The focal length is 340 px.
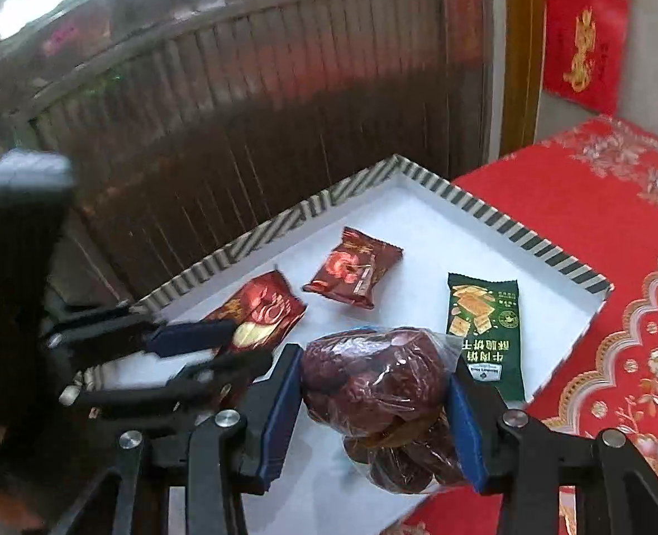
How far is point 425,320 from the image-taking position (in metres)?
0.226

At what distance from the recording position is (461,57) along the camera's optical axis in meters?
0.480

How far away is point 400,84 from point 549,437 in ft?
1.723

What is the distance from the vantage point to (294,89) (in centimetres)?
40.7

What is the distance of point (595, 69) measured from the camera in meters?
0.390

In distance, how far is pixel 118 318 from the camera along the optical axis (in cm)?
15.5

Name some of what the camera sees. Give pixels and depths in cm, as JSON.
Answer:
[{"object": "date bag", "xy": [381, 391], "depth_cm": 9.6}]

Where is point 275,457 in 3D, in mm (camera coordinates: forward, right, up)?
(77, -15, -47)

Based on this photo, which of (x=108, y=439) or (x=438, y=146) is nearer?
(x=108, y=439)

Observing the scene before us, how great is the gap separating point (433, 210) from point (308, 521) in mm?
262

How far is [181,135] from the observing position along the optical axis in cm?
37.4

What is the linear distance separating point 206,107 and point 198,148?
5.3 cm

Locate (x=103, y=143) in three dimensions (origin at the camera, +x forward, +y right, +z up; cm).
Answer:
(32.6, -27.3, 14.3)

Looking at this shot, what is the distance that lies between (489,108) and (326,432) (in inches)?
25.40

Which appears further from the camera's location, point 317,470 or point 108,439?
point 317,470

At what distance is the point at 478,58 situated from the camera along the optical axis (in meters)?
0.495

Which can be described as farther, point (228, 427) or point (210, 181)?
point (210, 181)

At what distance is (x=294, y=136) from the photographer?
450 millimetres
